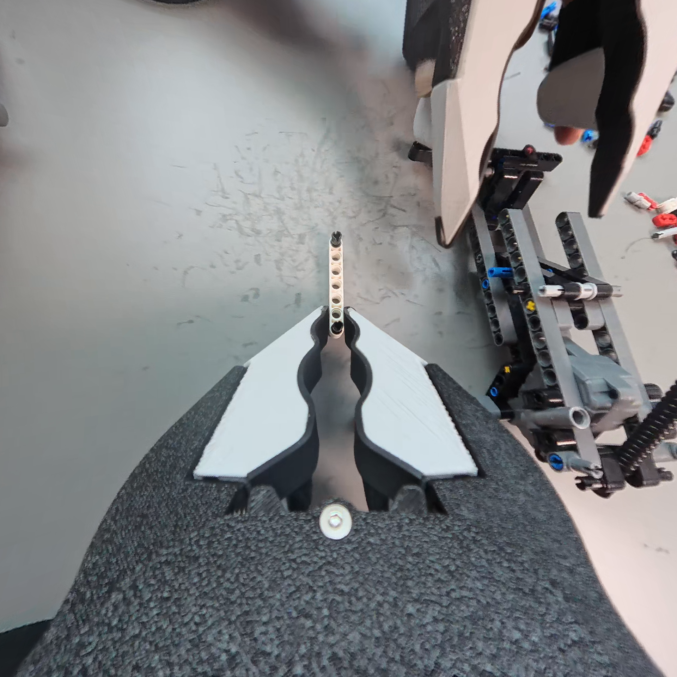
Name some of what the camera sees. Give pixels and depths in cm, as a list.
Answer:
- chassis (549, 329): 12.2 cm
- white holed beam (336, 278): 15.3 cm

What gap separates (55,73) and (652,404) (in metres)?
0.337

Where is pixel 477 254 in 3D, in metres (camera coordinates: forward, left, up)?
(0.164, -0.080, 0.048)

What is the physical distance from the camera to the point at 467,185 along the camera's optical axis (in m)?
0.126

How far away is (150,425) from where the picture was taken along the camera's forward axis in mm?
133

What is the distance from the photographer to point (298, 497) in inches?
5.37

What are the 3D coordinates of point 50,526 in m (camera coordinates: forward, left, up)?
(0.120, 0.122, -0.079)

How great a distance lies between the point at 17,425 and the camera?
0.125 m

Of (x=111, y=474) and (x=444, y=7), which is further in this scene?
(x=111, y=474)

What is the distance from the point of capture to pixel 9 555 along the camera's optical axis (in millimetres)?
116

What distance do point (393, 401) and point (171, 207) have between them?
0.156 meters

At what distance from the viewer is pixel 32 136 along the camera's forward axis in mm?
148

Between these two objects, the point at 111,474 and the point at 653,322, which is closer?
the point at 111,474

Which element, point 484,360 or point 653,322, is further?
point 653,322

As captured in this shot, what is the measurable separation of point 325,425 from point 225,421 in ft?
0.253

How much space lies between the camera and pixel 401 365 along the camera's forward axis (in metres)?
0.096

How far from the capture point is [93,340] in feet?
0.446

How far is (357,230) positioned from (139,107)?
0.461 feet
